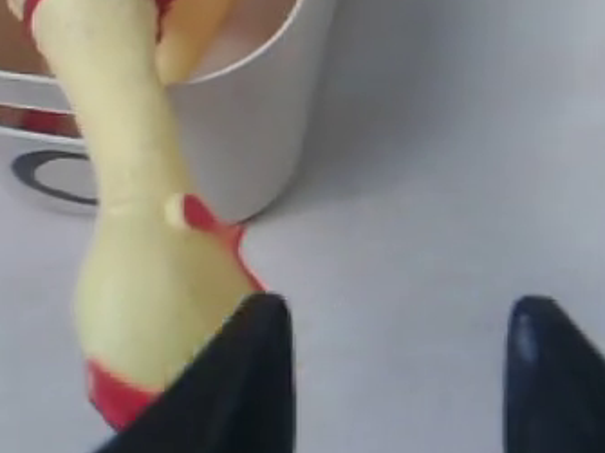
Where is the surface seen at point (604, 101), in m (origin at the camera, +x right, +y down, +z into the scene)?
(0.168, -0.069, 0.480)

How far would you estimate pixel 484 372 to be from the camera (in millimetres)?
419

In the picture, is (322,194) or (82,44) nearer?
(82,44)

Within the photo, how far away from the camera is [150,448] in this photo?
0.084 m

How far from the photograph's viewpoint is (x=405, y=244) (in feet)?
1.471

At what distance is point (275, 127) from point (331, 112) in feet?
0.331

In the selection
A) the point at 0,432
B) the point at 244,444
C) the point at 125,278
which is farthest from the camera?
the point at 0,432

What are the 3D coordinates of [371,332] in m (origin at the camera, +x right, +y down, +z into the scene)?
(0.033, 0.050, 0.430)

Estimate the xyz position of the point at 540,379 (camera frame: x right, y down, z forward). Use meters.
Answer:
(0.025, 0.016, 0.095)

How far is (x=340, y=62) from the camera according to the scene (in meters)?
0.499

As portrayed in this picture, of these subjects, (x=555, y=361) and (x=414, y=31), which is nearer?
(x=555, y=361)

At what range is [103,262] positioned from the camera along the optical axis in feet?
0.851

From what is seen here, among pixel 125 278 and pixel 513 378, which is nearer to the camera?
pixel 513 378

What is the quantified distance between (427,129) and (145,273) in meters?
0.257

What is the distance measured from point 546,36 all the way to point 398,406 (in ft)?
0.761

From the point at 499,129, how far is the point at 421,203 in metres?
0.064

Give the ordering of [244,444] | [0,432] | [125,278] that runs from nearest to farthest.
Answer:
[244,444]
[125,278]
[0,432]

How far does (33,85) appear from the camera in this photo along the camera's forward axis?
0.326m

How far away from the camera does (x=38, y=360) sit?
0.431 meters

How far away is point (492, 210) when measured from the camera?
455 mm

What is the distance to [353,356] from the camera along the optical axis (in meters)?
0.425

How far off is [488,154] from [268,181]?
124 mm

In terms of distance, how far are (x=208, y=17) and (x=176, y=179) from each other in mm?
135
